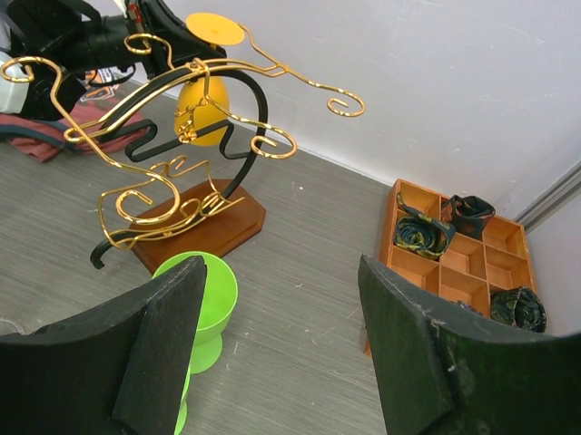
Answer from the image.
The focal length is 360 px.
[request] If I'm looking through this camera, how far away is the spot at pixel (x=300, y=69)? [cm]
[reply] 66.4 centimeters or so.
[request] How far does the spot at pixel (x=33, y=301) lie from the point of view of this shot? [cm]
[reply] I'd estimate 46.1 centimeters.
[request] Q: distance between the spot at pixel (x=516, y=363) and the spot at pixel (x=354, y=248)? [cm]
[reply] They're about 58.5 centimeters apart.
